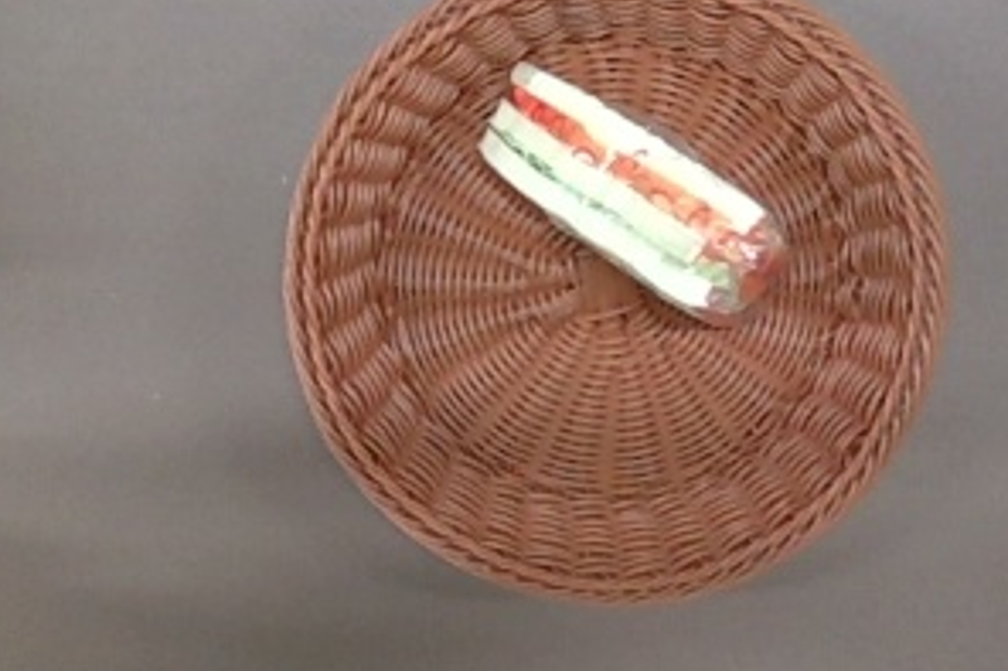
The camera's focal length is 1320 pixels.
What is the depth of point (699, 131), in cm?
61.3
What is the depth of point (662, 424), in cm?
64.0
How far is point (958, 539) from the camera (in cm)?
66.5
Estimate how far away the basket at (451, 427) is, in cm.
58.5
